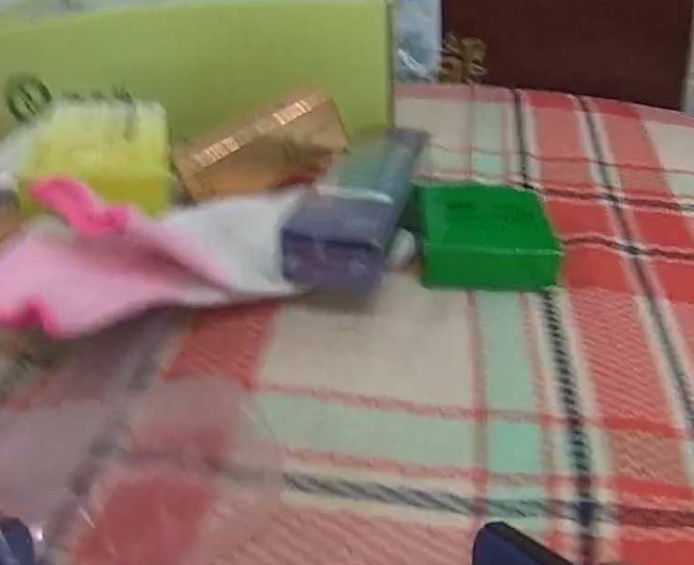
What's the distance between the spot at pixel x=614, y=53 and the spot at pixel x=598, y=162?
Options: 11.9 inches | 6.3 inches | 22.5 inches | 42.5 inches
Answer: 6.3 inches
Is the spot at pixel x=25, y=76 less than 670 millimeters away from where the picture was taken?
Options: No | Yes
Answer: Yes
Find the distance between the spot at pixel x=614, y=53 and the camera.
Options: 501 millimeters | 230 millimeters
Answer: 501 millimeters
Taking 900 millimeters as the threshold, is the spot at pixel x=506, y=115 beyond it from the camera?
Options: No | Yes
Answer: No
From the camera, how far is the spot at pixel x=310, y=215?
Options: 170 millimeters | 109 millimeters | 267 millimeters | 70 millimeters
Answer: 267 millimeters
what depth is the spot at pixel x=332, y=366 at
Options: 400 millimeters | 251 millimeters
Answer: 251 millimeters
